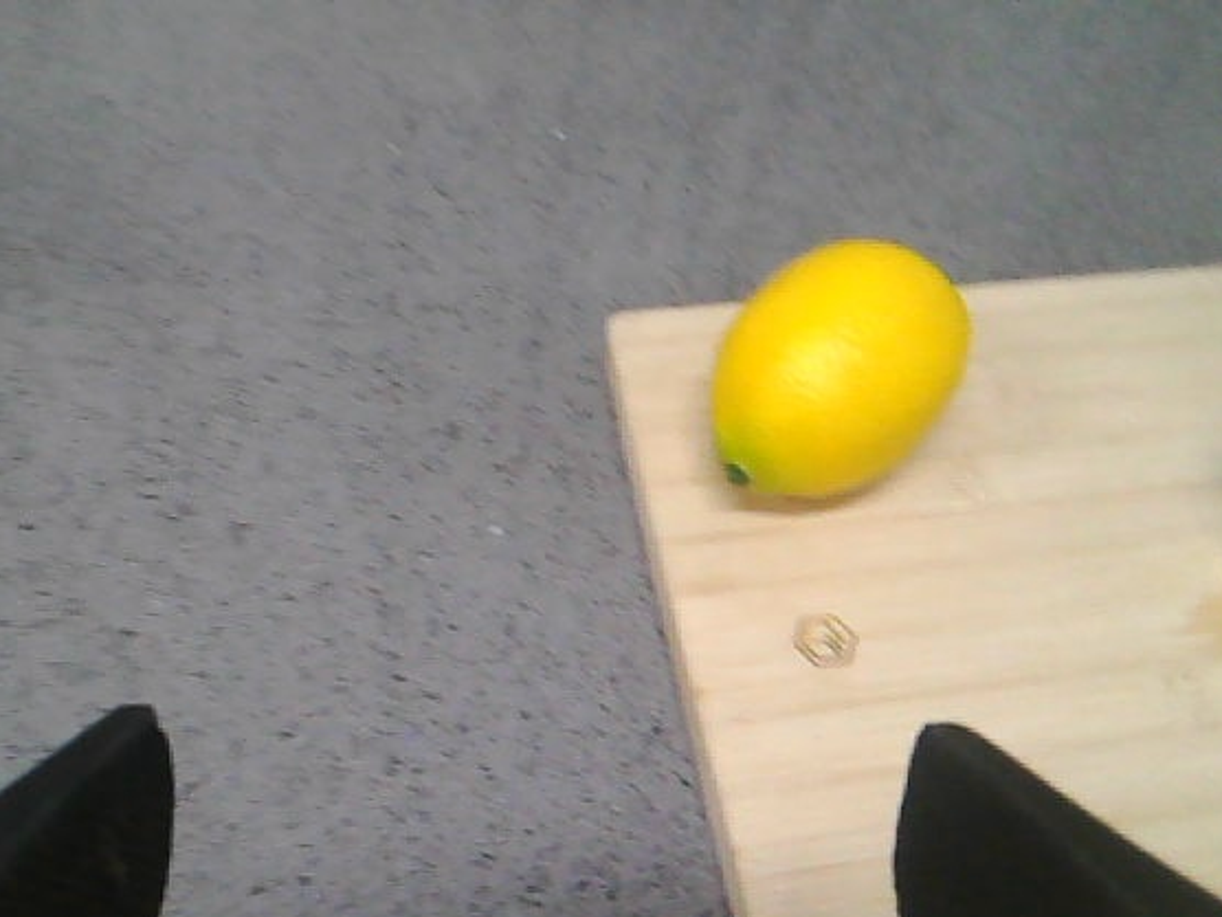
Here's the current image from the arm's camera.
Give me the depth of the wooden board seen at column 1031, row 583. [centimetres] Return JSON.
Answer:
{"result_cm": 32.1}
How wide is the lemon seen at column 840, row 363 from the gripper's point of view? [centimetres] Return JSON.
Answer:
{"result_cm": 6.9}
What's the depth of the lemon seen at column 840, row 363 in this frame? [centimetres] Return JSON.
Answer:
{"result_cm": 29.5}
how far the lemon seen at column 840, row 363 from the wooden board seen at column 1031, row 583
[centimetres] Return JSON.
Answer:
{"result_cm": 9.2}
